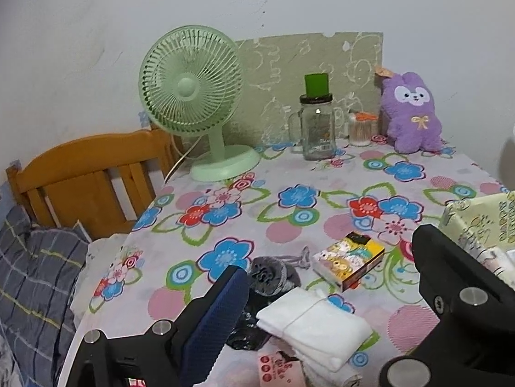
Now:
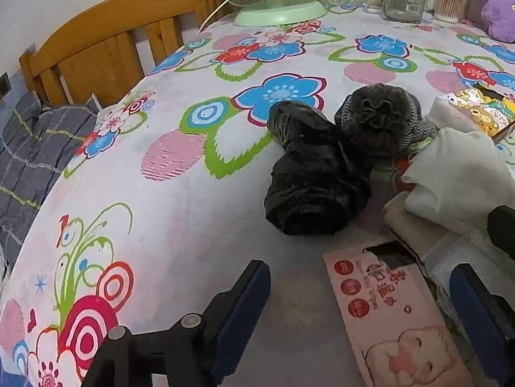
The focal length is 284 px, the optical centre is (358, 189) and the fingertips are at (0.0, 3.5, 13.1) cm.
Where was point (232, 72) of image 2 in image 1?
[193, 237]
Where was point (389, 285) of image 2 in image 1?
[283, 369]
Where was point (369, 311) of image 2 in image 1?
[271, 379]
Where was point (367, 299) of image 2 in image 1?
[272, 374]
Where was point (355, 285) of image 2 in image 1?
[268, 368]
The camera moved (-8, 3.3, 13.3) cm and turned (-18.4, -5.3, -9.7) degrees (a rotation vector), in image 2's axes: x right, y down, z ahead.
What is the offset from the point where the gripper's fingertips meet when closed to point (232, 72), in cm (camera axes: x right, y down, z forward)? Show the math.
In image 1: (193, 237)
Lens distortion: too large to triangulate
Depth ≈ 27.0 cm
Right of the camera ≈ -13.8 cm
Down from the camera ≈ -12.8 cm
Offset = (right, down, depth) - fingertips = (-13.8, -12.8, 27.0) - (0.0, 3.5, 13.1) = (-13.8, -16.3, 13.9) cm
Between the fingers? no
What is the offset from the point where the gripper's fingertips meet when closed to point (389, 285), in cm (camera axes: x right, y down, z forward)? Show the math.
In image 1: (283, 369)
Lens distortion: too large to triangulate
Depth ≈ 11.9 cm
Right of the camera ≈ 1.4 cm
Down from the camera ≈ 4.2 cm
Offset = (right, down, depth) - fingertips = (1.4, 4.2, 11.9) - (0.0, 3.5, 13.1) = (1.4, 0.7, -1.2) cm
Between the fingers? yes
